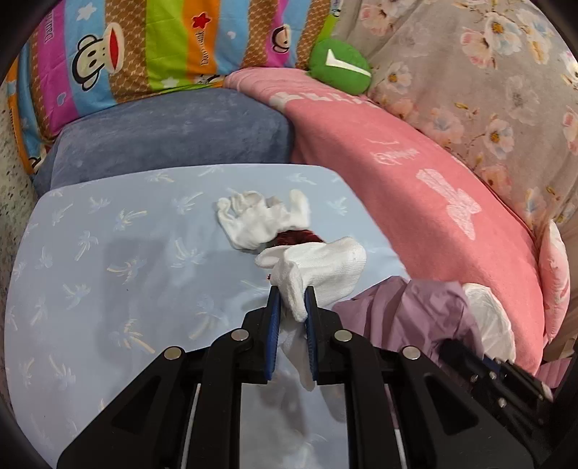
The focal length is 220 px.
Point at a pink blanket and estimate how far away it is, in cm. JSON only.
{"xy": [440, 219], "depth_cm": 40.3}
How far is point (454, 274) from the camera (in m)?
0.40
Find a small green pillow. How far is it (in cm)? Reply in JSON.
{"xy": [336, 64], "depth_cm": 84.8}
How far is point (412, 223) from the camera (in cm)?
44.8
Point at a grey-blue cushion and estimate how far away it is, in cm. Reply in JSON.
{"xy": [211, 126], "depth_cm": 50.0}
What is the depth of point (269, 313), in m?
0.09
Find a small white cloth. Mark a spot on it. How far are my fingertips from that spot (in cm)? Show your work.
Where the fingertips would meet: pixel (293, 294), depth ≈ 13.1 cm
Small white cloth: pixel (259, 219), depth ≈ 27.8 cm
Ahead = object depth − fingertip depth = 27.8 − 13.1 = 14.7 cm
Right of the fingertips ≈ -4.3 cm
Down from the fingertips ≈ -5.7 cm
Total distance = √(ahead² + right² + down²) = √(14.7² + (-4.3)² + (-5.7)²) = 16.3 cm
